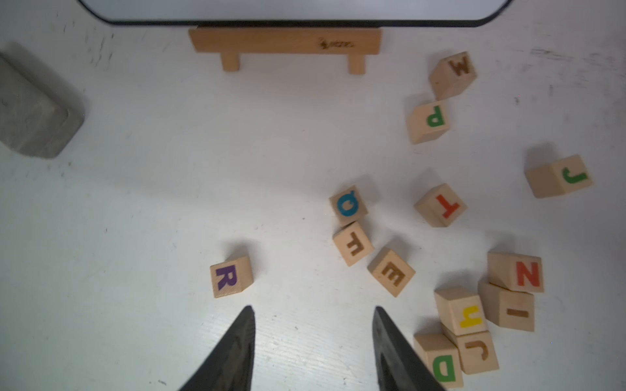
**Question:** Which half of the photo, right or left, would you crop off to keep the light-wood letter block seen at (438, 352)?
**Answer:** left

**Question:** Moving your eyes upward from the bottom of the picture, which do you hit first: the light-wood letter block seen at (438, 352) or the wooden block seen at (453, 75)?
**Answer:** the light-wood letter block

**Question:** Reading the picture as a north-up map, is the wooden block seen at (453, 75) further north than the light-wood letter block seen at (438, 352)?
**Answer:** yes

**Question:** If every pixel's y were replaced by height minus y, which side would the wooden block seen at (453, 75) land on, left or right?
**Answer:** right

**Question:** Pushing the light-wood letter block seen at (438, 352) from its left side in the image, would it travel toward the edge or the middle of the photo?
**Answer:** the edge

